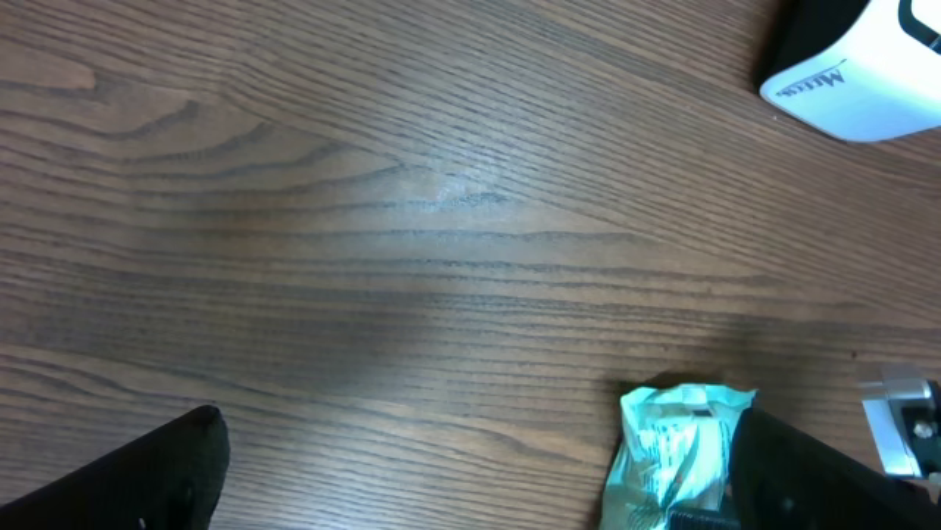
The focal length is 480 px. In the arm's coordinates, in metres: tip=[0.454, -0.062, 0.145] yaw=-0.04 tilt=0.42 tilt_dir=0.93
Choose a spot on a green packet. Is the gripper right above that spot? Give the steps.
Green packet: pixel (681, 418)
Spot straight below the gripper: (396, 300)
Offset right in the picture ≈ 0.146 m
Offset up in the picture ≈ -0.061 m
Picture right, in the arm's axes = (cos(yaw), sin(yaw)) = (cos(-0.04), sin(-0.04)) = (0.999, -0.040)
Picture up, in the arm's axes = (-sin(yaw), cos(yaw)) = (0.040, 0.999)
Move = offset right × picture right + offset up × picture up = 0.146 × (0.999, -0.040) + (-0.061) × (0.040, 0.999) = (0.143, -0.067) m
Target = tip + move = (0.454, -0.062) + (0.143, -0.067) = (0.597, -0.129) m
Length of the move = √(0.143² + (-0.067)²) = 0.158 m
Lined up (within 0.02 m)? 0.158 ≥ 0.02, so no
